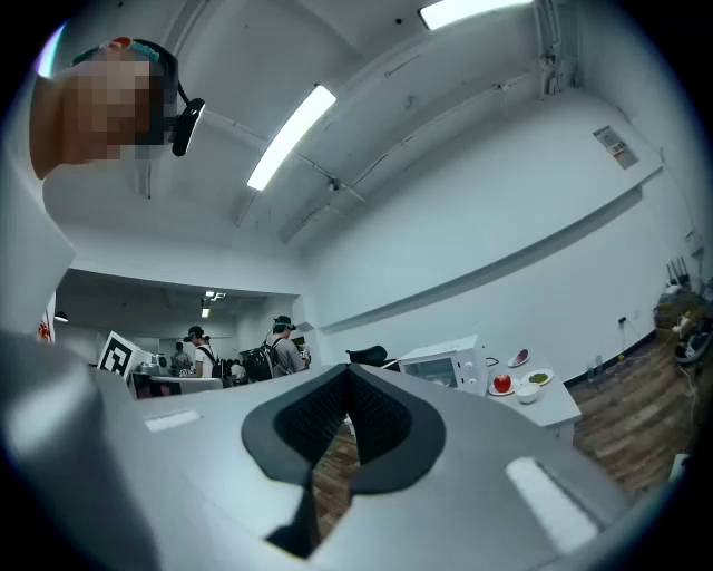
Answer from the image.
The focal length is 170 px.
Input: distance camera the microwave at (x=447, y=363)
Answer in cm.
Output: 91.5 cm.
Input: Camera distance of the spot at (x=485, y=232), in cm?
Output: I'd estimate 139.5 cm.
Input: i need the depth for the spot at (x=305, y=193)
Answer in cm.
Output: Maybe 239.3 cm.
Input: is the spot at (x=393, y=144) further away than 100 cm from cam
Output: yes
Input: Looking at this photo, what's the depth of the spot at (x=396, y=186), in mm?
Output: It's about 2126 mm away.
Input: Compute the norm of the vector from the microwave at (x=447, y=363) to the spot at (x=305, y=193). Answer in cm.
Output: approx 274.9 cm
